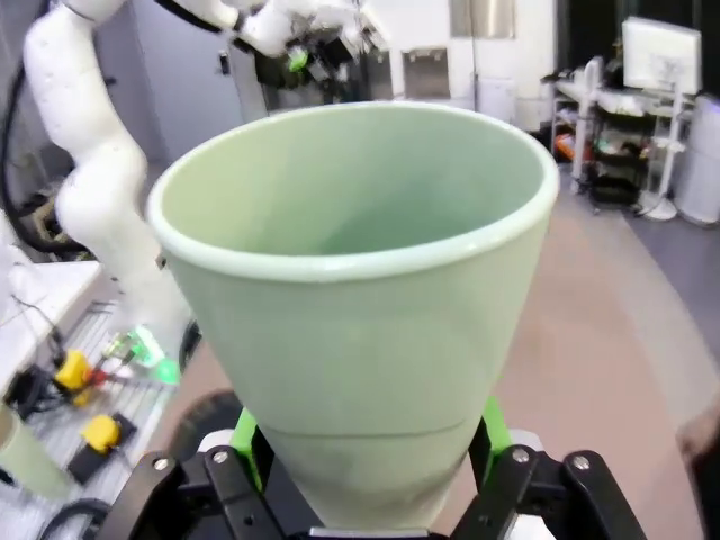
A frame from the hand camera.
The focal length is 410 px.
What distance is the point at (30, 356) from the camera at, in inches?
roughly 26.5 in
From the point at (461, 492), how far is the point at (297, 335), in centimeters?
roughly 34.5 cm
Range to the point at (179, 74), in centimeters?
roughly 324.3 cm
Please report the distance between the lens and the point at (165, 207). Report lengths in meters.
roughly 0.072 m
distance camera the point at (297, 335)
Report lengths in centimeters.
roughly 5.9 cm
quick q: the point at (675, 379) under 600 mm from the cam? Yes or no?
no
